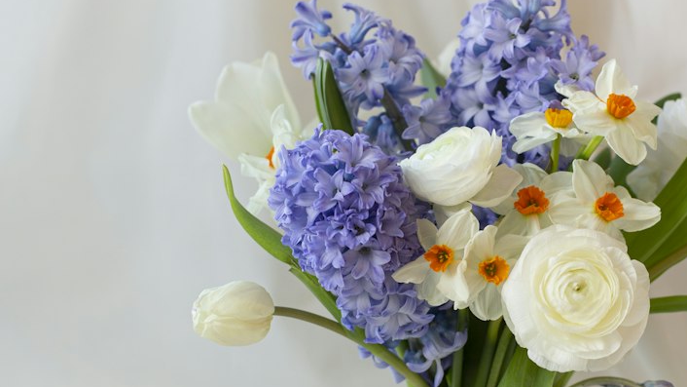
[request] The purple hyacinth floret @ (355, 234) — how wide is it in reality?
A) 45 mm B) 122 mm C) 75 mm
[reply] C) 75 mm
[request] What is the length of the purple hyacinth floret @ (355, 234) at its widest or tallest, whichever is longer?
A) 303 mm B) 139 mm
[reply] B) 139 mm
